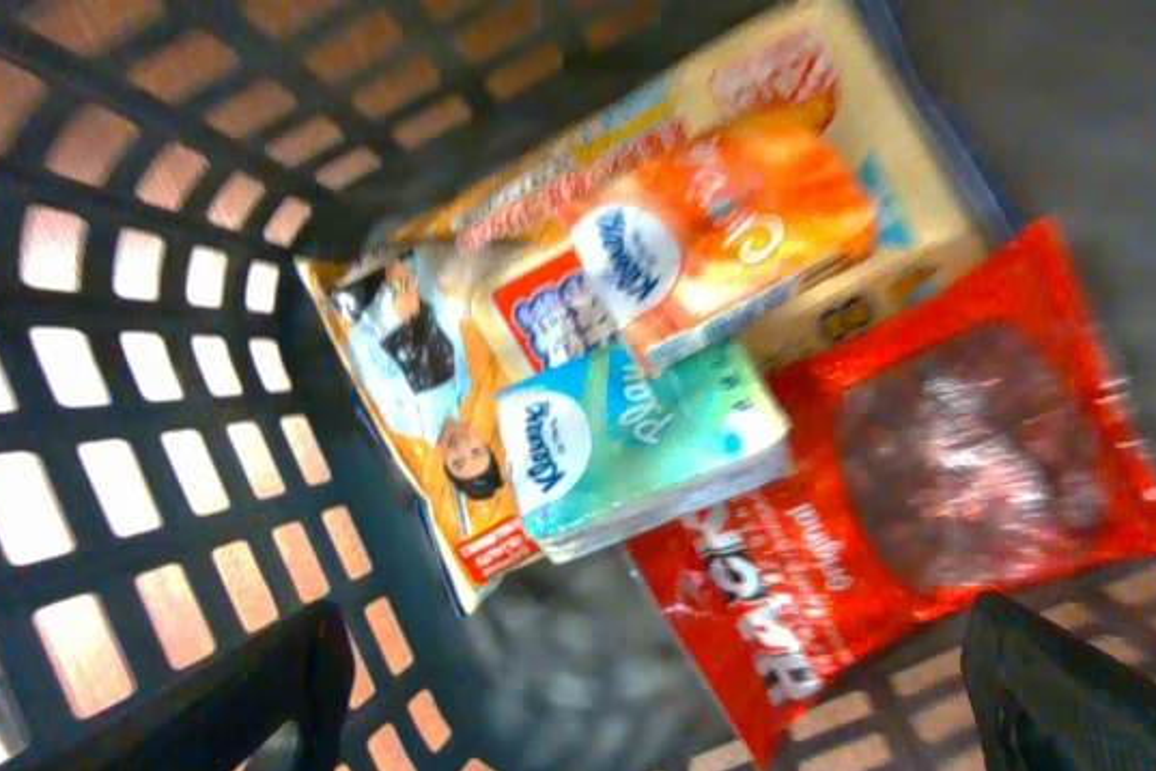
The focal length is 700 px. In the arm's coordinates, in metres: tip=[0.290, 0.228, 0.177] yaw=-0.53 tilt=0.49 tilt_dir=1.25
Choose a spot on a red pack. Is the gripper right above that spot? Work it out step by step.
Red pack: pixel (974, 485)
Where the gripper would land: (697, 518)
Error right in the picture ≈ 0.082 m
Error up in the picture ≈ 0.008 m
Picture right, in the arm's axes = (cos(yaw), sin(yaw)) = (cos(-0.53), sin(-0.53)) = (0.863, -0.506)
Picture up, in the arm's axes = (-sin(yaw), cos(yaw)) = (0.506, 0.863)
Move = error right × picture right + error up × picture up = 0.082 × (0.863, -0.506) + 0.008 × (0.506, 0.863) = (0.075, -0.035) m
Target = tip + move = (0.290, 0.228) + (0.075, -0.035) = (0.365, 0.193) m
Distance to move = √(0.075² + (-0.035)²) = 0.083 m
Lined up (within 0.02 m)? 0.083 ≥ 0.02, so no
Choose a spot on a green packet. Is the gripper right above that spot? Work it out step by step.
Green packet: pixel (633, 449)
Where the gripper would land: (697, 518)
Error right in the picture ≈ -0.017 m
Error up in the picture ≈ 0.020 m
Picture right, in the arm's axes = (cos(yaw), sin(yaw)) = (cos(-0.53), sin(-0.53)) = (0.863, -0.506)
Picture up, in the arm's axes = (-sin(yaw), cos(yaw)) = (0.506, 0.863)
Move = error right × picture right + error up × picture up = -0.017 × (0.863, -0.506) + 0.020 × (0.506, 0.863) = (-0.005, 0.026) m
Target = tip + move = (0.290, 0.228) + (-0.005, 0.026) = (0.285, 0.254) m
Distance to move = √((-0.005)² + 0.026²) = 0.026 m
Lined up (within 0.02 m)? 0.026 ≥ 0.02, so no
